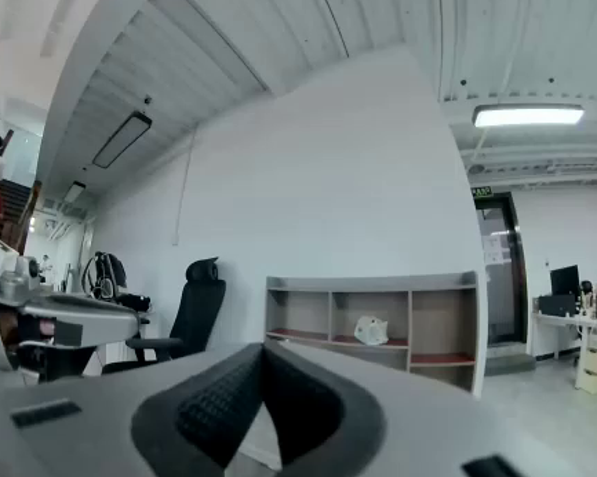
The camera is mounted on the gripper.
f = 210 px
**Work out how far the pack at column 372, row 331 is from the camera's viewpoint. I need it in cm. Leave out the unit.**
74.1

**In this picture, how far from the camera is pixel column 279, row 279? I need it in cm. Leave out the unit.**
105.4

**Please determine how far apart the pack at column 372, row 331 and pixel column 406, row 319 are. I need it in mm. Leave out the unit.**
192

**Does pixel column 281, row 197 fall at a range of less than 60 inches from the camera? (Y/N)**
Y

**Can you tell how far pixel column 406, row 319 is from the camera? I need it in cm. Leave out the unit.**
82.3

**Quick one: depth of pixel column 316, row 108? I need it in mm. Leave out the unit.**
1269

